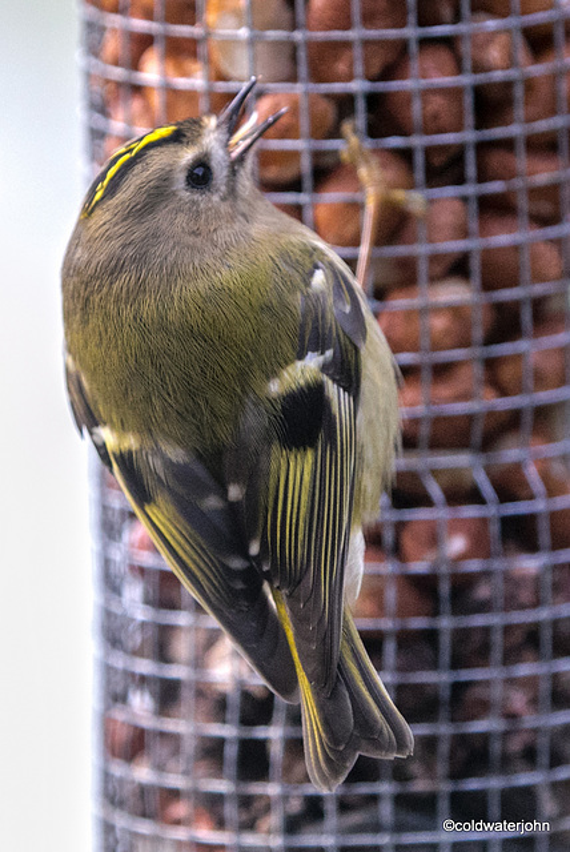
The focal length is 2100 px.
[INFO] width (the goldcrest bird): 3.6 cm
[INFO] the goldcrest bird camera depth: 25.2 cm
